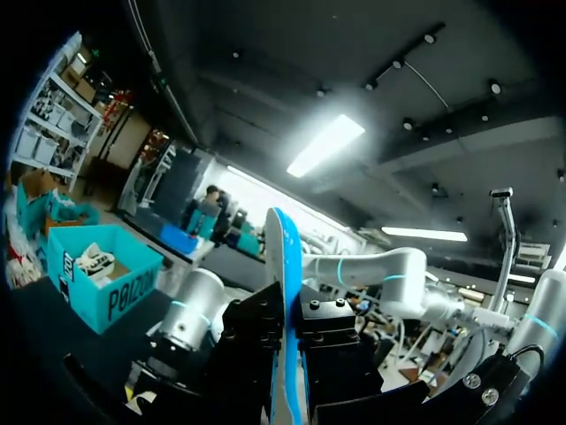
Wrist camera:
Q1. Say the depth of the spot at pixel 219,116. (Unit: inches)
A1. 134.7 in or so.

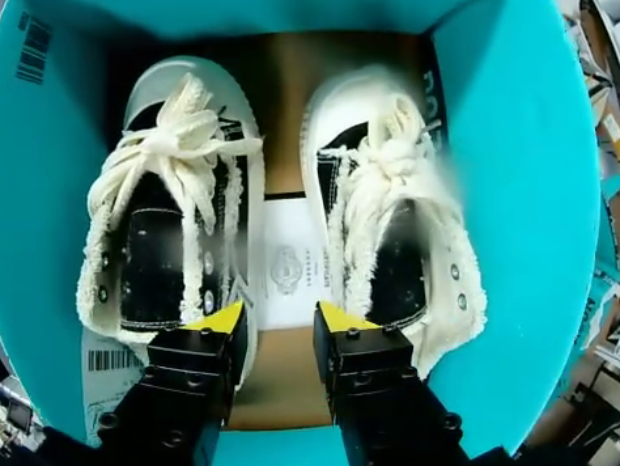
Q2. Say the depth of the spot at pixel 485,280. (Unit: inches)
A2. 6.3 in or so.

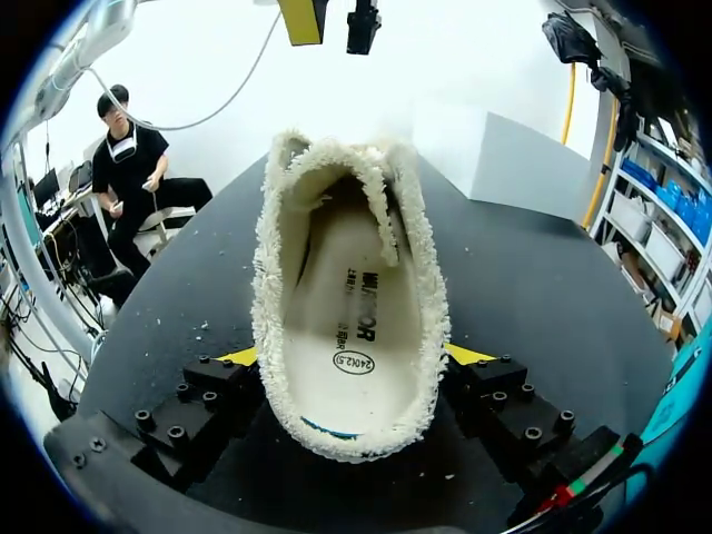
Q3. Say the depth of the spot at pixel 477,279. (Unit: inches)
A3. 7.1 in or so.

